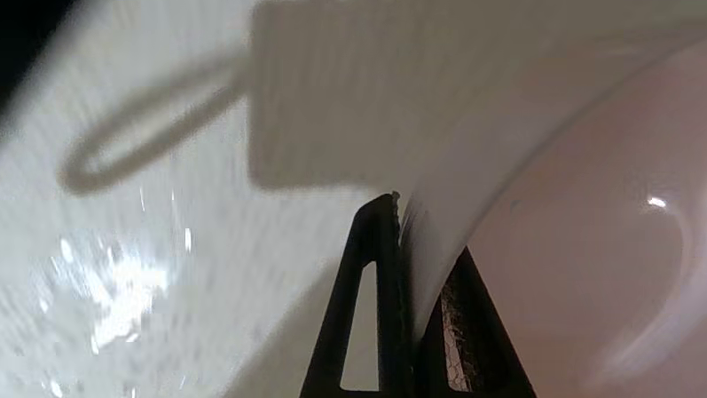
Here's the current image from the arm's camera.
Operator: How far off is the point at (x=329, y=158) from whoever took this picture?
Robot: 8.3 inches
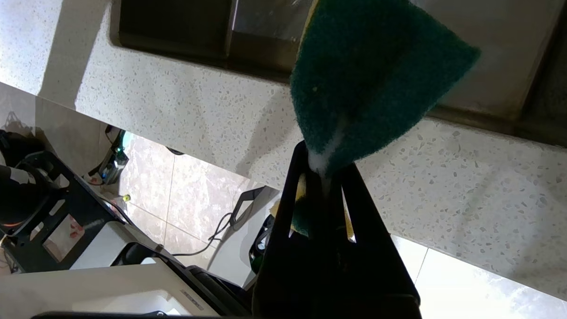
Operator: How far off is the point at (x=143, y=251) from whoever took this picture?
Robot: 17.3 inches
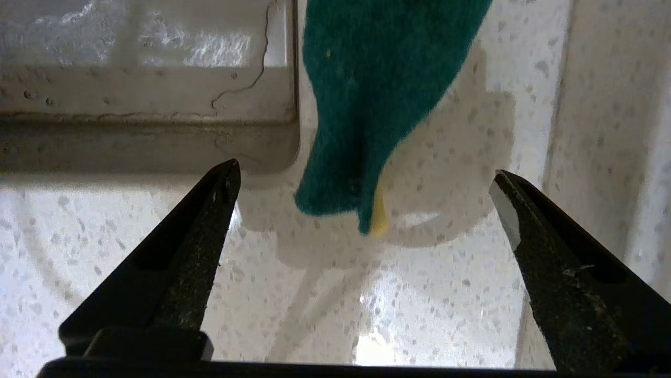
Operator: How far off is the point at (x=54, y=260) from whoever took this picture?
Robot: 5.2 inches
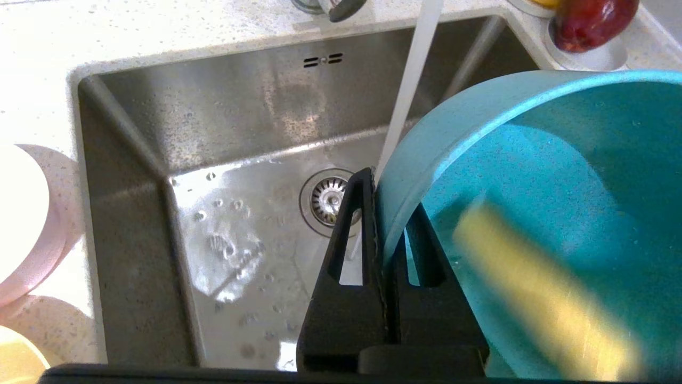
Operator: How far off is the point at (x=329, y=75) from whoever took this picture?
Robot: 17.3 inches
